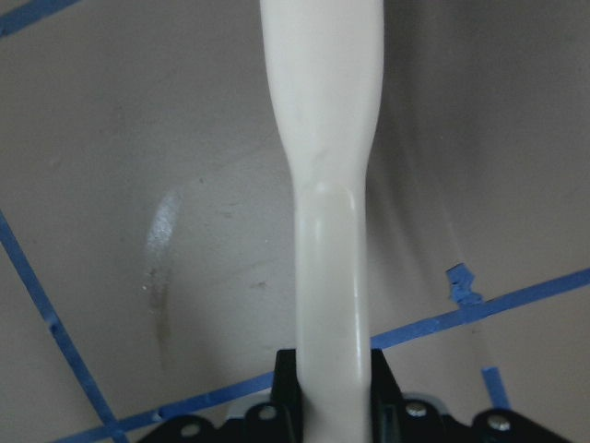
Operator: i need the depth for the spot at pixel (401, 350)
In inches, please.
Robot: 9.9
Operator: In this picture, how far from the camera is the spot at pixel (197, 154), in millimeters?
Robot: 234
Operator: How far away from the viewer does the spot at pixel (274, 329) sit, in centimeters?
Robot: 25.4
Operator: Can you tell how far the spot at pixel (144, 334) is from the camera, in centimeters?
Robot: 25.6
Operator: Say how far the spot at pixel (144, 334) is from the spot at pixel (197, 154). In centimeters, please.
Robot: 11.3
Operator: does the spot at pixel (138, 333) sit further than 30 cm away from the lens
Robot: no
